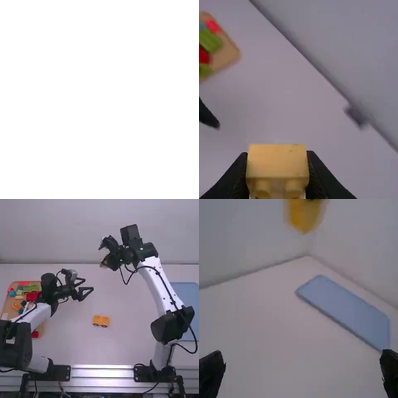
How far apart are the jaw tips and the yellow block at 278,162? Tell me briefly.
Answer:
The fingertips are 1.1 centimeters from the yellow block at 278,162.
